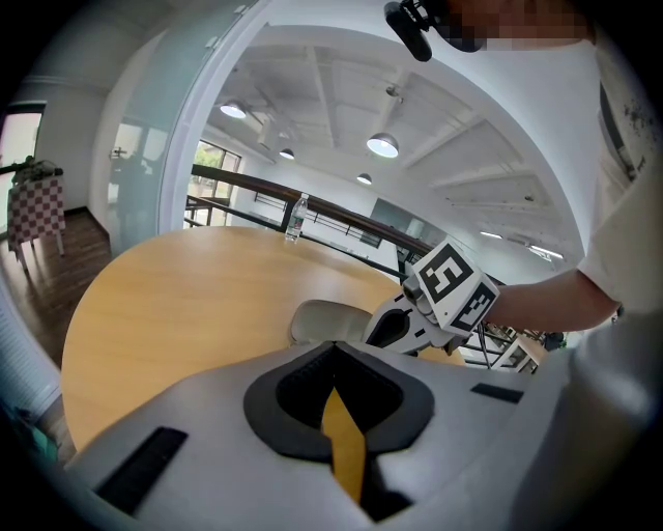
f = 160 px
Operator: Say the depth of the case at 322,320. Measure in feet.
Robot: About 0.9 ft
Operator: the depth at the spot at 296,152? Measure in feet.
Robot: About 18.5 ft
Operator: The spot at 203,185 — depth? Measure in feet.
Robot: About 12.9 ft
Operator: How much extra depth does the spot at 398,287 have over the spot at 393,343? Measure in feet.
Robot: About 1.6 ft
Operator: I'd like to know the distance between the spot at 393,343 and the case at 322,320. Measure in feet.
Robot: About 0.4 ft
